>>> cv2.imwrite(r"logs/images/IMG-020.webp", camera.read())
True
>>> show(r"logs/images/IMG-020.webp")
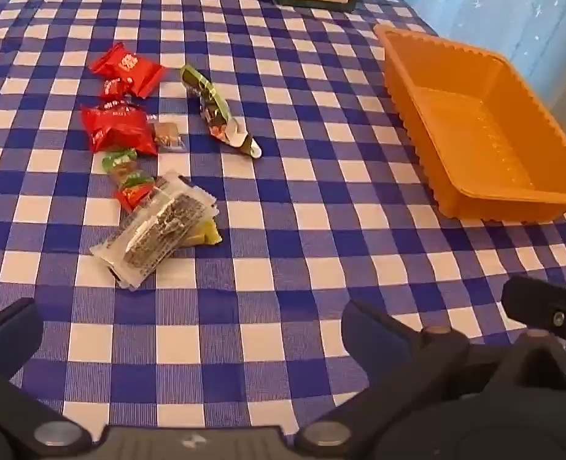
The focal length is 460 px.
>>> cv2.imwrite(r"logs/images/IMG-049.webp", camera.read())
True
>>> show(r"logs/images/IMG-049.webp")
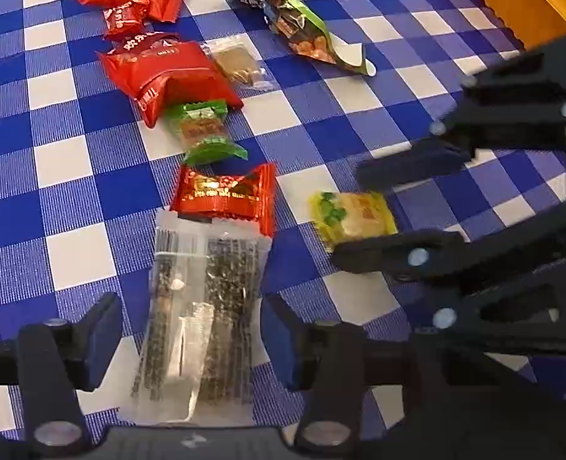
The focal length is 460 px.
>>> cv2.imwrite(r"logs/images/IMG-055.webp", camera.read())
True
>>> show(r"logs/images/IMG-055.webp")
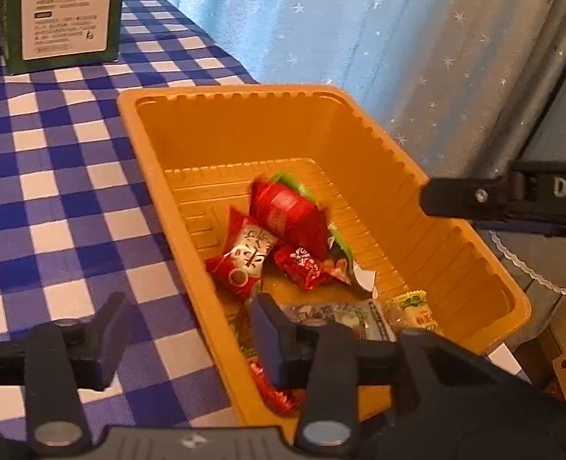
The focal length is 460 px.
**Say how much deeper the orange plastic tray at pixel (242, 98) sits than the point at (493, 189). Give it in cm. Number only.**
18.9

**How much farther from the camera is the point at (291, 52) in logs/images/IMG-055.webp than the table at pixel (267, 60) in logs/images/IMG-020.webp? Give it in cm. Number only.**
35.6

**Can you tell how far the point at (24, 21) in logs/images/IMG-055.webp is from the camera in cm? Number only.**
36.4

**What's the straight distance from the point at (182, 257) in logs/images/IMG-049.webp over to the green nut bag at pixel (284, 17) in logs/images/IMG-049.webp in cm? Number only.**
16.7

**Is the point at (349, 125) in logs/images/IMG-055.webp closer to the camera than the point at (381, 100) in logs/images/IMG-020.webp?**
Yes

